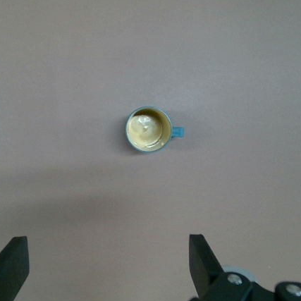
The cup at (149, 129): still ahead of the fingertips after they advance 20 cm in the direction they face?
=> Yes.
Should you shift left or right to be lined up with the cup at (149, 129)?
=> Right.
